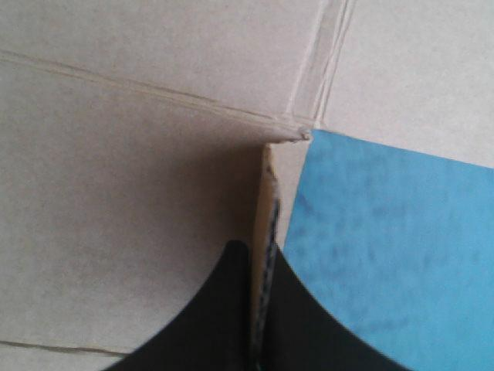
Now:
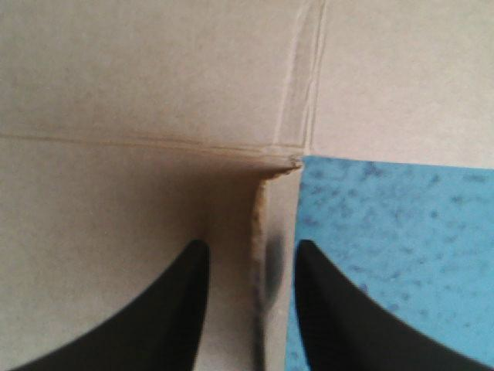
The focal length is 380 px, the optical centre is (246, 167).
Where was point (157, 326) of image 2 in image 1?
on the gripper
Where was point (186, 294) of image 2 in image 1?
on the gripper
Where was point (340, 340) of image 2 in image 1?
on the gripper
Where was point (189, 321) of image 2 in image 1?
on the gripper
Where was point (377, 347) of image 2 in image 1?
on the gripper
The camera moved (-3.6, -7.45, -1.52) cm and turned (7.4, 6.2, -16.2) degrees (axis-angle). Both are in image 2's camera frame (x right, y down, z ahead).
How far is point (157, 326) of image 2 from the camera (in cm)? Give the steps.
Match in image 1: it moves with the camera, so can't triangulate
Depth by eye ≈ 7.4 cm
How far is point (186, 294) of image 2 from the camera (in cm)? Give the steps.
Match in image 1: it moves with the camera, so can't triangulate
Depth by eye ≈ 8.9 cm
